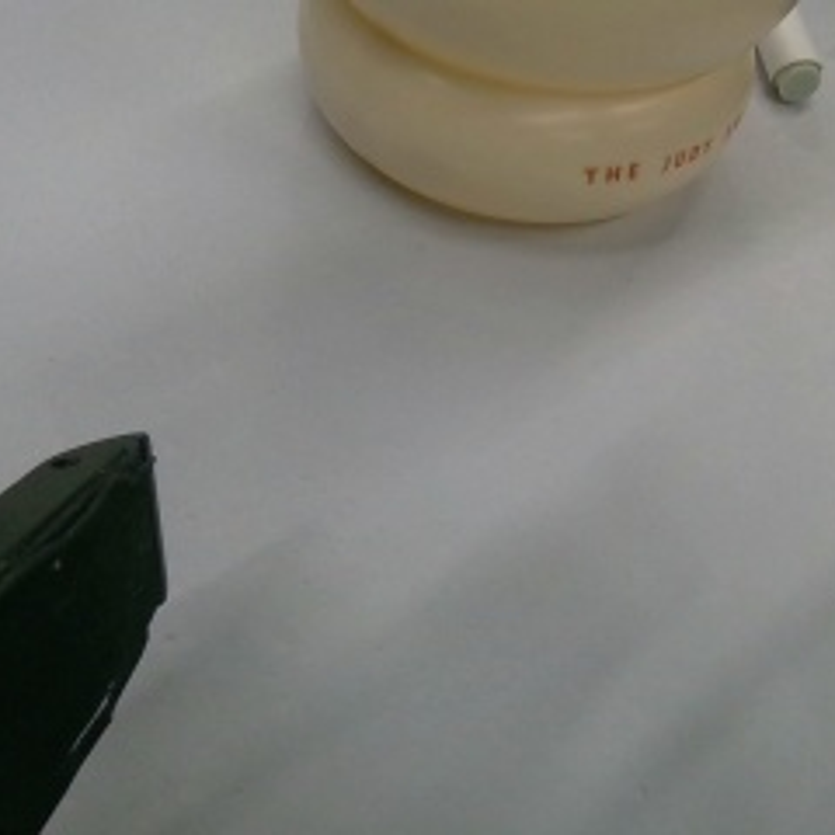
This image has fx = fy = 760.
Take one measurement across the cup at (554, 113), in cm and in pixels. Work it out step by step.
Actual size ≈ 9.0 cm
Endpoints: (321, 113), (742, 113)
Apparent size = 742 - 321 = 421 px
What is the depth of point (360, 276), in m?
0.16
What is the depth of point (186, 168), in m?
0.17
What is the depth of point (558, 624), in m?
0.12
